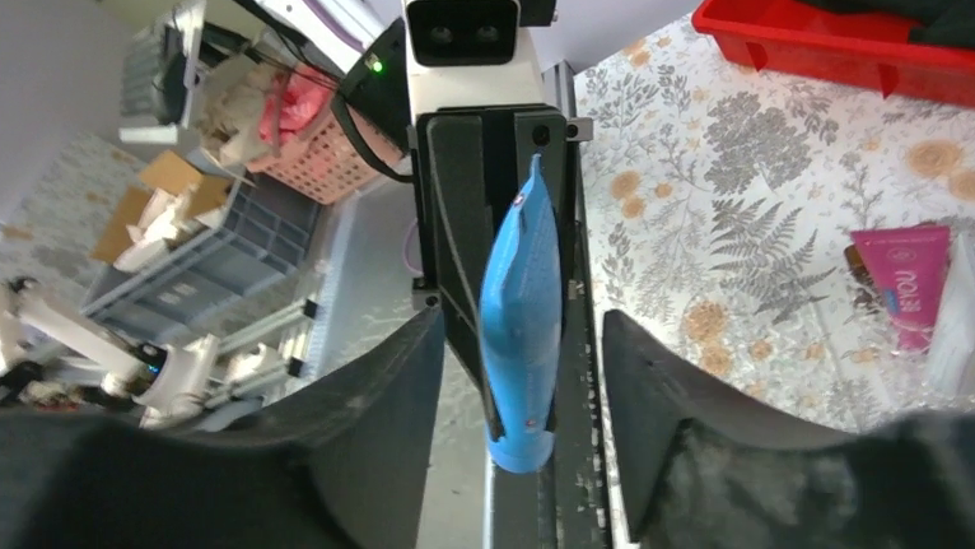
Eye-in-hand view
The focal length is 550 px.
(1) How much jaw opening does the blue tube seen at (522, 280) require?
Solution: 23 millimetres.
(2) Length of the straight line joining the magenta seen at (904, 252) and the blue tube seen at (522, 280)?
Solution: 271 millimetres.
